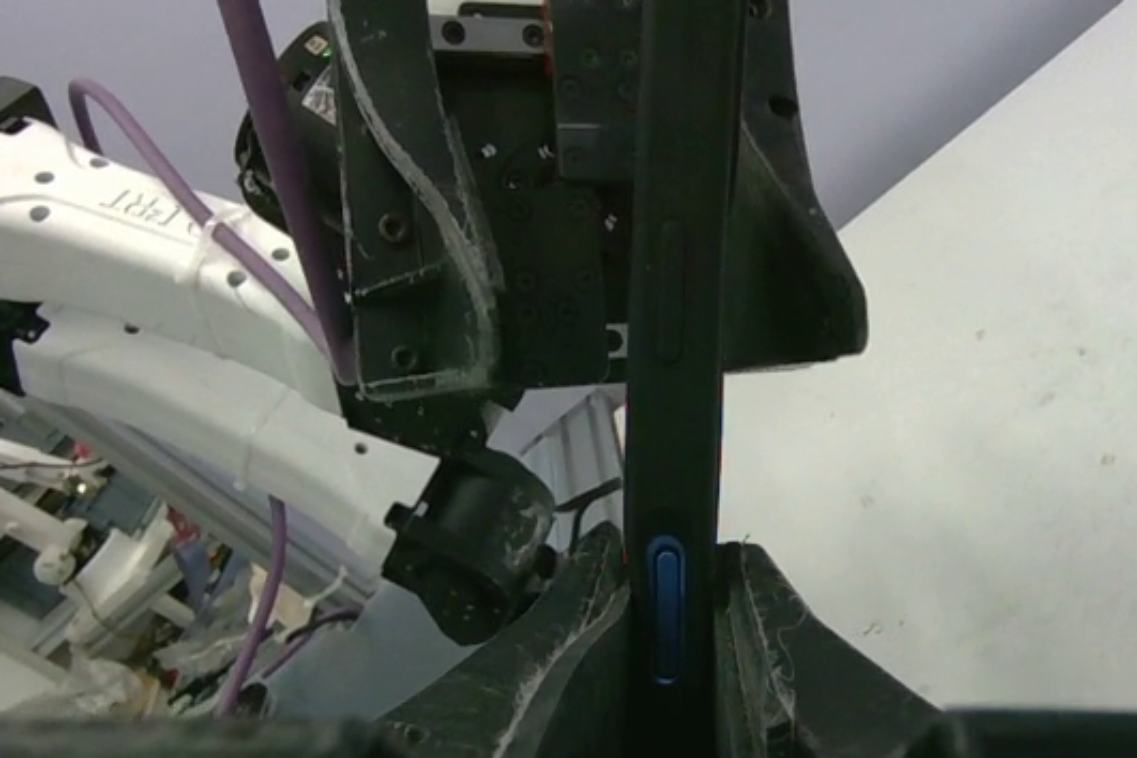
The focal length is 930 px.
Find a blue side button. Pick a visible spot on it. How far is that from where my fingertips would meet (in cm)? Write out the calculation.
Where the fingertips would meet: at (672, 558), depth ≈ 14.9 cm
Blue side button: at (662, 551), depth ≈ 12.0 cm
Forward = object depth − fingertip depth = 12.0 − 14.9 = -2.9 cm
Right of the fingertips ≈ -0.1 cm
Down from the fingertips ≈ -0.4 cm
Distance = √(forward² + right² + down²) = √((-2.9)² + (-0.1)² + (-0.4)²) = 2.9 cm
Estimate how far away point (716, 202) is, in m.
0.12
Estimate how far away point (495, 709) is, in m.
0.08
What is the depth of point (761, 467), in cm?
57.9
